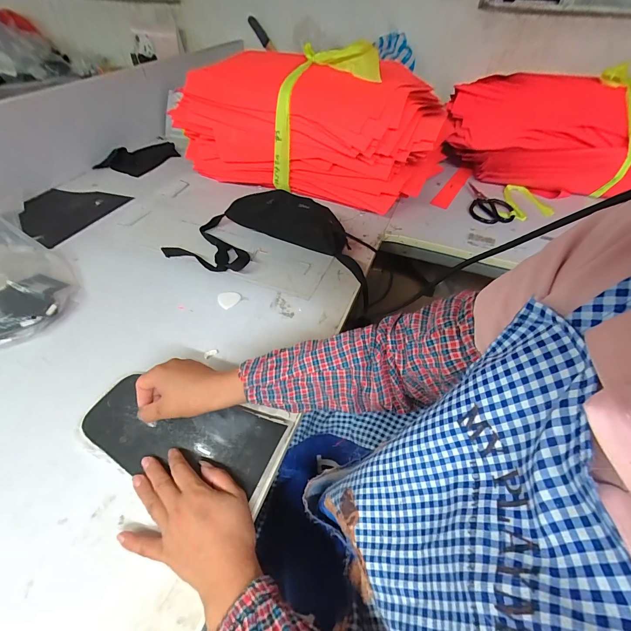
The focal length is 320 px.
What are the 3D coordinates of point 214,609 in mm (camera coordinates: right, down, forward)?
(-88, 254, 274)

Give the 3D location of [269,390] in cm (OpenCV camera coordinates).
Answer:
(-5.4, 8.8, 37.2)

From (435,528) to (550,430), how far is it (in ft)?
0.378

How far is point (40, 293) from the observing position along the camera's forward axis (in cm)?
54.3

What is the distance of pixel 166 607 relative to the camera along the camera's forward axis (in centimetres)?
30.8

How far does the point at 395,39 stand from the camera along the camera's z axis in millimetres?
951

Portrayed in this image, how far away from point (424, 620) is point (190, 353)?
0.433 m

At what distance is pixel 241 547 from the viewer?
30.4cm

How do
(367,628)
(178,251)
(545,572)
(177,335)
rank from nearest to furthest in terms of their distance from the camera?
(545,572) < (367,628) < (177,335) < (178,251)

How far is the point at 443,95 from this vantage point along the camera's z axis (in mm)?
1227

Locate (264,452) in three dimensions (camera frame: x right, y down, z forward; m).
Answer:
(-0.064, 0.169, 0.393)

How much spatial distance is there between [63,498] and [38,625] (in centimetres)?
11.0

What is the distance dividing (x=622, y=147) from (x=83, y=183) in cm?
138.3

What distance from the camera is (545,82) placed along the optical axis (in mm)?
858

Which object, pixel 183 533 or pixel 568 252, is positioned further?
pixel 183 533

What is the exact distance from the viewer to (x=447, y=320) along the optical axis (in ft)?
0.977

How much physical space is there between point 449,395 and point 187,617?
12.84 inches

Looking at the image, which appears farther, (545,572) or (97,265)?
(97,265)

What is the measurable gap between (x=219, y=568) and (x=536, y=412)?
29.9 cm

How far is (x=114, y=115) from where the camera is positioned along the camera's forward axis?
3.067ft

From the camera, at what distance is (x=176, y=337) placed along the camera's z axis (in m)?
0.535

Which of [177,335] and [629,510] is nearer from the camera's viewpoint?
[629,510]

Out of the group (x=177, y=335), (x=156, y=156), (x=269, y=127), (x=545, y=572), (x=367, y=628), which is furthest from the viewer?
(x=156, y=156)
